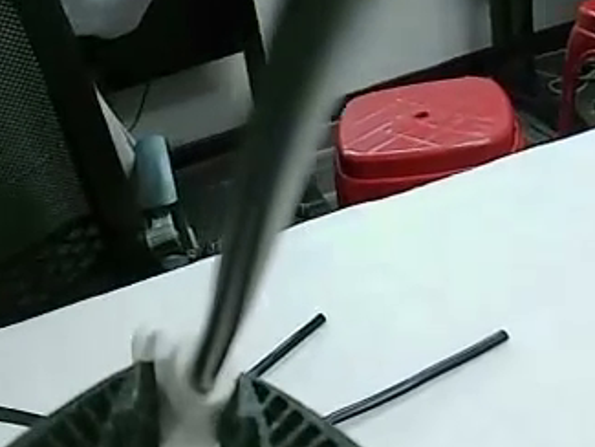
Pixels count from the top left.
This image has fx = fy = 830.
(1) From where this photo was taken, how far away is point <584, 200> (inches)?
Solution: 17.8 inches.
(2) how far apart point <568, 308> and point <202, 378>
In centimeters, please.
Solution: 29.3 centimeters.
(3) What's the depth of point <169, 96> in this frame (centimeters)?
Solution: 172.2 centimeters.
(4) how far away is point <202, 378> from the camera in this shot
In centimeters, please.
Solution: 12.6 centimeters.
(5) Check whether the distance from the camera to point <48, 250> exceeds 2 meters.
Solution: Nope.
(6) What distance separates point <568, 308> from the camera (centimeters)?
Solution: 38.6 centimeters.
